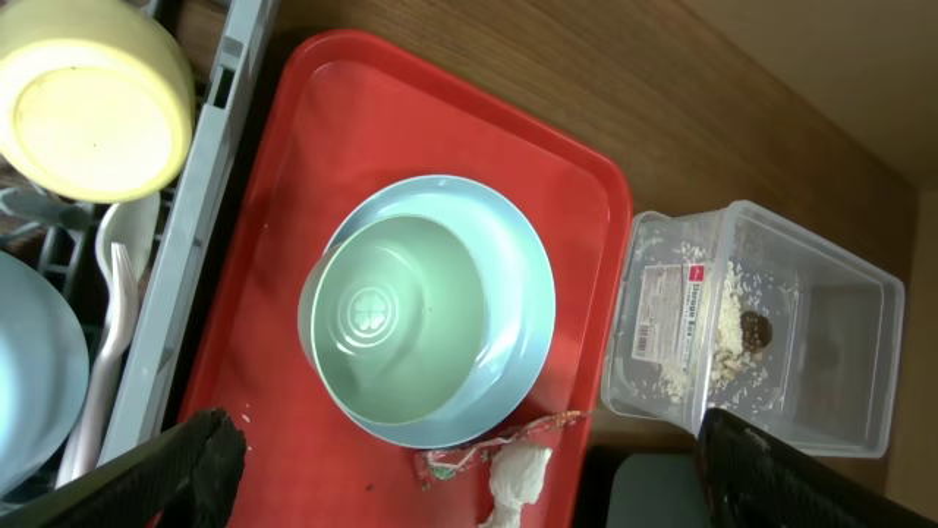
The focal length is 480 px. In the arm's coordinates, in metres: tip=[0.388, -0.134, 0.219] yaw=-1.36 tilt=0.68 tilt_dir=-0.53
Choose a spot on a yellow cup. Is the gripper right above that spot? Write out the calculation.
Yellow cup: pixel (88, 94)
Spot straight below the gripper: (290, 325)
Offset right in the image ≈ -0.083 m
Offset up in the image ≈ 0.090 m
Image right, in the arm's axes = (cos(yaw), sin(yaw)) = (cos(-1.36), sin(-1.36)) = (0.209, -0.978)
Image up, in the arm's axes = (-sin(yaw), cos(yaw)) = (0.978, 0.209)
Move = offset right · image right + offset up · image up = -0.083 · (0.209, -0.978) + 0.090 · (0.978, 0.209) = (0.071, 0.100) m
Target = tip + move = (0.388, -0.134) + (0.071, 0.100) = (0.459, -0.034) m
Length of the move = √(0.071² + 0.100²) = 0.123 m
Lined up (within 0.02 m)? 0.123 ≥ 0.02, so no
